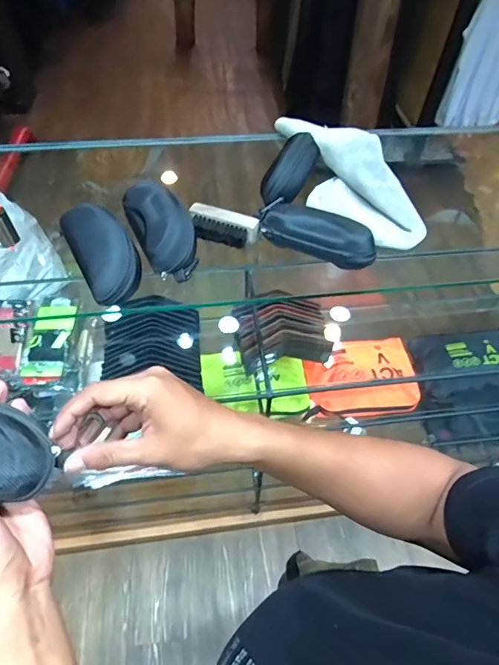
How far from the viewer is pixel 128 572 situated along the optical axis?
1364mm

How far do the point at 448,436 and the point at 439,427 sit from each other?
0.116 feet

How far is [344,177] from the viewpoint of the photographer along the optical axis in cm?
65.7

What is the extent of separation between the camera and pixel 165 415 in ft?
1.069

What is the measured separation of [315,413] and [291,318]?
0.276 m

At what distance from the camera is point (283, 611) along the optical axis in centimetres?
40.9

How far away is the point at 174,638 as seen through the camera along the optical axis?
49.27 inches

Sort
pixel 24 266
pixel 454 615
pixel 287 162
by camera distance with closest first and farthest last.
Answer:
pixel 454 615 < pixel 287 162 < pixel 24 266

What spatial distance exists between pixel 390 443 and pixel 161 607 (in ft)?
3.966

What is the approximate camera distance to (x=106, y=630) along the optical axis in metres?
1.269

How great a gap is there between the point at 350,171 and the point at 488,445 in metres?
1.063

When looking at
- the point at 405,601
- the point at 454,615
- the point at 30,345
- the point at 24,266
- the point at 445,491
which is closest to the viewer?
the point at 454,615

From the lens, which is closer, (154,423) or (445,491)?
(154,423)

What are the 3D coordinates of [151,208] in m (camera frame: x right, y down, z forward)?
(-0.125, -0.159, 0.546)

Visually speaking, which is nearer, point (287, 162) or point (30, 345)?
point (287, 162)

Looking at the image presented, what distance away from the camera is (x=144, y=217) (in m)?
0.548

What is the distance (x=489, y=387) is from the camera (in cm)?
113.7

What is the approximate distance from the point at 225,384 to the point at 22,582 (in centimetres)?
84.5

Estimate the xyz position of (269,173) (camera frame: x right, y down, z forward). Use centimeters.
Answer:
(3.0, -24.0, 64.0)

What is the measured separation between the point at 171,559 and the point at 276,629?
1124 millimetres

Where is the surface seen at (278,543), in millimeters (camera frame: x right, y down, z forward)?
(97, 701, 1412)

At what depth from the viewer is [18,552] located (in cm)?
29.1

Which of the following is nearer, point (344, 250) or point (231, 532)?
point (344, 250)
